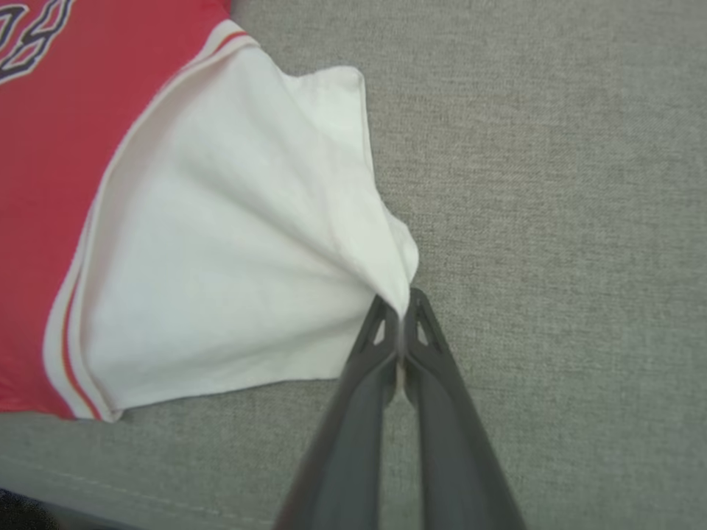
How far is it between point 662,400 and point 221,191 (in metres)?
0.17

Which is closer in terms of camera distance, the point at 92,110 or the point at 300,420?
the point at 300,420

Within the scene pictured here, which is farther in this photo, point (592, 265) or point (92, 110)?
point (92, 110)

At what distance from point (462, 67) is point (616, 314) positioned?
0.12 metres

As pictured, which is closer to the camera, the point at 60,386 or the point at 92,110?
the point at 60,386

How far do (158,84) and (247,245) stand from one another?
0.276ft

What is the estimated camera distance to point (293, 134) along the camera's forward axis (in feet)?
0.43

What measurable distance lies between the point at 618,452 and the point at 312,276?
0.12 metres

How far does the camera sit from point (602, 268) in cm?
12.8

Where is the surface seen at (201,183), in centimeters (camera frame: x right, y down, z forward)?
(-5.6, -3.0, 13.7)

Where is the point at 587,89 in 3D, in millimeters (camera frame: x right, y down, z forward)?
(97, -74, 141)

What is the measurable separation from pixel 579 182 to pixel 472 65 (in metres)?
0.07

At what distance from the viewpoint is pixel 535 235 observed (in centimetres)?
13.4

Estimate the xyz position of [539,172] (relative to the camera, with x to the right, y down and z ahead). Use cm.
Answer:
(7.5, -3.7, 13.8)

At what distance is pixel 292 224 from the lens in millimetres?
123

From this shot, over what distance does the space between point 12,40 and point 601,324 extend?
0.945 feet

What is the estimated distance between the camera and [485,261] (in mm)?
135

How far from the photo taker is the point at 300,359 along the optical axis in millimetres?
135

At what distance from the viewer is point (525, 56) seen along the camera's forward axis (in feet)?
0.48

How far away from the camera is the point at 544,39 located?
0.15 meters

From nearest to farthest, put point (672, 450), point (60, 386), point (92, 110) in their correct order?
point (672, 450) < point (60, 386) < point (92, 110)

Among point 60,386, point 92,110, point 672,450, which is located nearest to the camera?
point 672,450

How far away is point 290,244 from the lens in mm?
127
